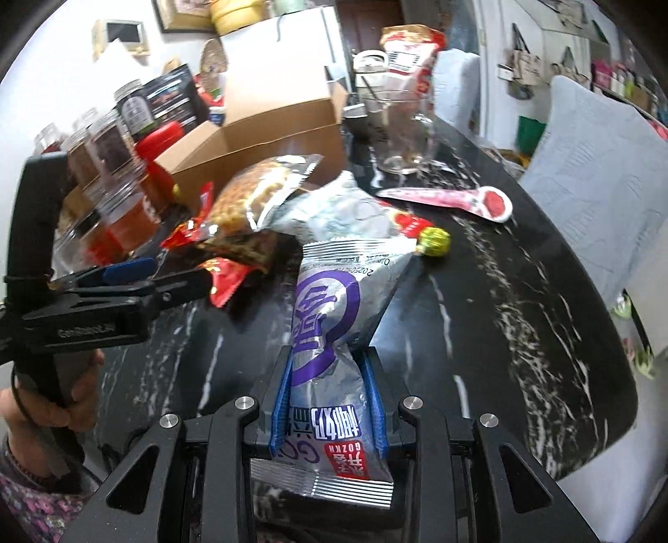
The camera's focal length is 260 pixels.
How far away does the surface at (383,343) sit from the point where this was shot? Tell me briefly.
Around 6.8 in.
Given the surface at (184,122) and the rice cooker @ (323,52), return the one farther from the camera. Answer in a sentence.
No rice cooker in view, so I can't say.
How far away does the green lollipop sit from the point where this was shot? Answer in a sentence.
That's 7.8 in.
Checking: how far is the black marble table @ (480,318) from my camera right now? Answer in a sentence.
It's about 6.6 in away.
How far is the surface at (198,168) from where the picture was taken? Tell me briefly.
10.8 in or so.
